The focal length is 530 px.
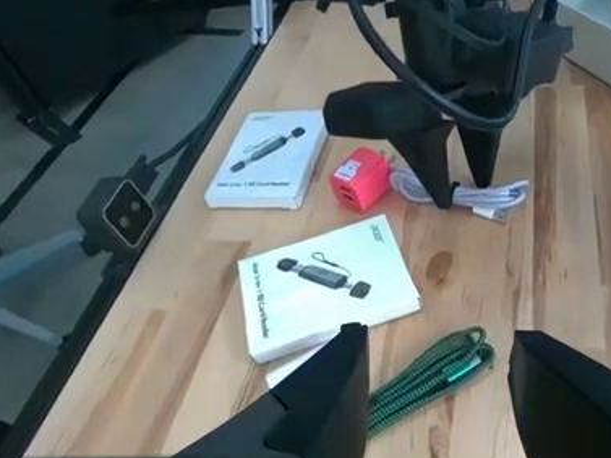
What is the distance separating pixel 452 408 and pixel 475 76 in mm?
194

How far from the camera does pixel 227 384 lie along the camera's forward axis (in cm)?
35.4

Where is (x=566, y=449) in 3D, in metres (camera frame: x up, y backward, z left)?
(-0.032, -0.071, -0.038)

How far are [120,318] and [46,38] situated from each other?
2.29m

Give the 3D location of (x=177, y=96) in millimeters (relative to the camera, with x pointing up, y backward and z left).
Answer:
(567, -2409, 533)

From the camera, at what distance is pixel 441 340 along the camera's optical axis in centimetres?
31.7

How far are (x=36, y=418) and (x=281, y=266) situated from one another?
0.627 feet

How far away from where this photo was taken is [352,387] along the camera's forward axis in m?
0.08

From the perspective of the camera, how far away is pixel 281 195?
44.7 cm

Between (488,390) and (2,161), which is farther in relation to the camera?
(2,161)

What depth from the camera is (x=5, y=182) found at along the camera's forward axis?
2.27m

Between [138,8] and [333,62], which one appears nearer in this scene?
[333,62]

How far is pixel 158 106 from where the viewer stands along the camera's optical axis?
239.6cm

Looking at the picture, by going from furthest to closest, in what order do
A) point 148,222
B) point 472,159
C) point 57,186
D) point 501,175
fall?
point 57,186 > point 148,222 > point 501,175 > point 472,159

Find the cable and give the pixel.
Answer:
[498, 198]

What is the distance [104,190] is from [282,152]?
14.6 cm

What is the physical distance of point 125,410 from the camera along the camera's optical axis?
36.5 cm

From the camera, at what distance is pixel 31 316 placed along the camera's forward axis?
1.68 meters
